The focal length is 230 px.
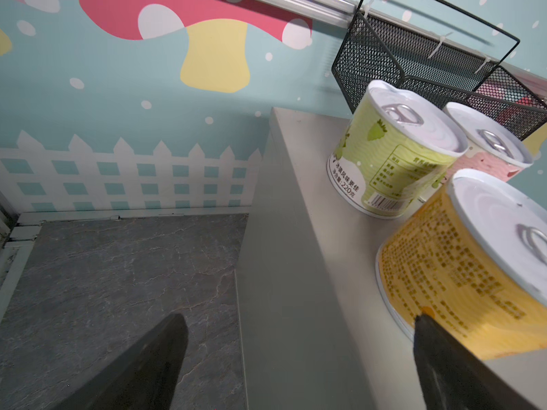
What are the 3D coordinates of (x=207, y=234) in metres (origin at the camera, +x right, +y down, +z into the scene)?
(-0.143, 0.060, 0.526)

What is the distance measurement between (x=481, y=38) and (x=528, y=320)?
587mm

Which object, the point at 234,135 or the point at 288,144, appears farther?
the point at 234,135

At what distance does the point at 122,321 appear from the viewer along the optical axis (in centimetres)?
39.9

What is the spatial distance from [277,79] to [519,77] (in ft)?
1.839

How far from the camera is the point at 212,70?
37.0 centimetres

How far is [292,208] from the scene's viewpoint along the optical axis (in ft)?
0.581

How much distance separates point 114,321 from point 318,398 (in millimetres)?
382

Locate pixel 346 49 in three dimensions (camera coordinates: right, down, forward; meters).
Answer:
(0.112, -0.222, 0.333)

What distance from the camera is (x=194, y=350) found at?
394 mm

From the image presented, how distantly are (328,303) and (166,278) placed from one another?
1.322 feet

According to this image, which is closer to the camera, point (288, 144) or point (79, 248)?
point (288, 144)

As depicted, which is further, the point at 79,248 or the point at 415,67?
the point at 79,248

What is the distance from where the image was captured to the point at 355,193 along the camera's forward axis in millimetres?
160

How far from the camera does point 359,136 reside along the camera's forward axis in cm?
14.4

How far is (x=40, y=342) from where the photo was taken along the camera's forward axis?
36.6 cm

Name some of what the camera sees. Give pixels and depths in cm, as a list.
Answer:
- yellow can (479, 270): 8.3 cm

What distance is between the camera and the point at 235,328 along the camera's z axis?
0.425m
